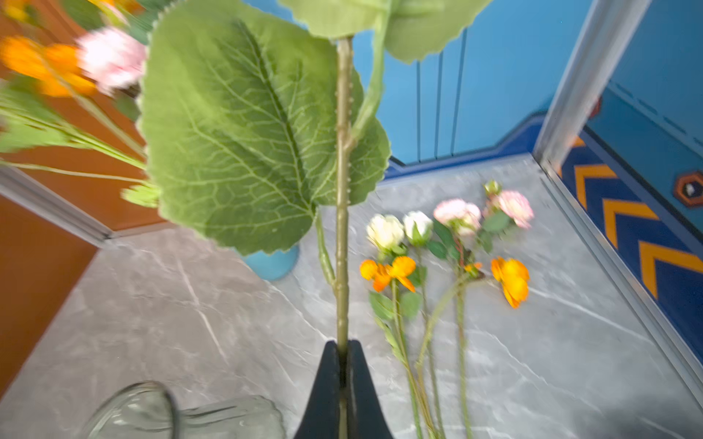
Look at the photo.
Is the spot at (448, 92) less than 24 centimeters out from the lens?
No

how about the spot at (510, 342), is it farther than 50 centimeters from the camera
No

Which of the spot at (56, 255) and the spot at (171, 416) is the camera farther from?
spot at (56, 255)

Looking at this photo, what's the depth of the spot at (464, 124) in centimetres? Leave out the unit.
50.9

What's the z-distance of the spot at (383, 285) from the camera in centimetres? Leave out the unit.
37.9

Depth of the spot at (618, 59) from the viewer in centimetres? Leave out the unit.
37.6

